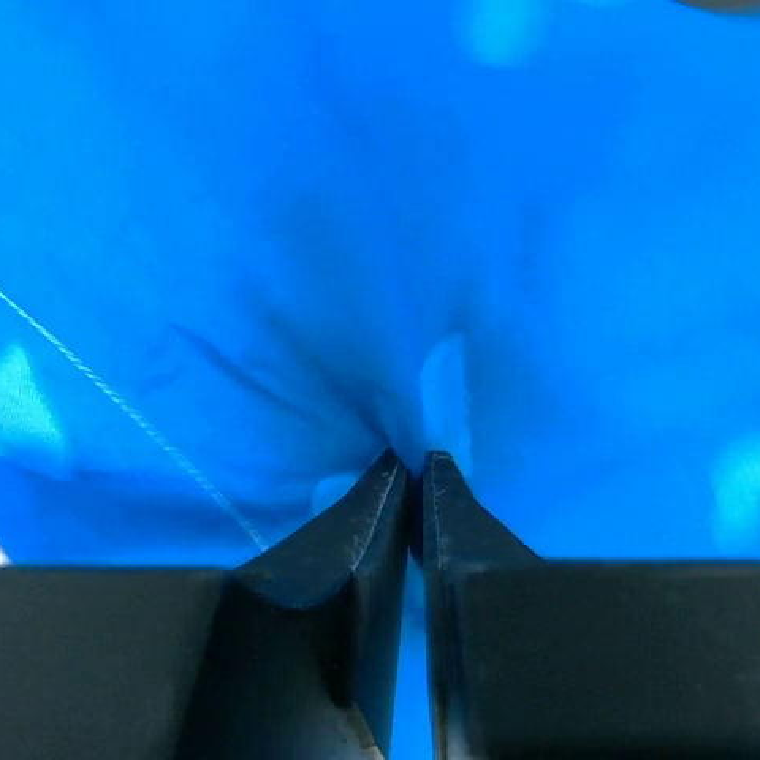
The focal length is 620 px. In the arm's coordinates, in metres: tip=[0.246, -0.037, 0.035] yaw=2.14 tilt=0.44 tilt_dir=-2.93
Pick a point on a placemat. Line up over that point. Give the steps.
Placemat: pixel (448, 380)
Spot straight below the gripper: (410, 427)
Gap right in the picture ≈ 0.011 m
Gap up in the picture ≈ 0.010 m
Picture right, in the arm's axes = (cos(yaw), sin(yaw)) = (cos(2.14), sin(2.14)) = (-0.539, 0.842)
Picture up, in the arm's axes = (-sin(yaw), cos(yaw)) = (-0.842, -0.539)
Move = gap right × picture right + gap up × picture up = 0.011 × (-0.539, 0.842) + 0.010 × (-0.842, -0.539) = (-0.014, 0.004) m
Target = tip + move = (0.246, -0.037) + (-0.014, 0.004) = (0.232, -0.033) m
Distance to move = √((-0.014)² + 0.004²) = 0.015 m
Already lined up (within 0.02 m)? 0.015 < 0.02, so yes
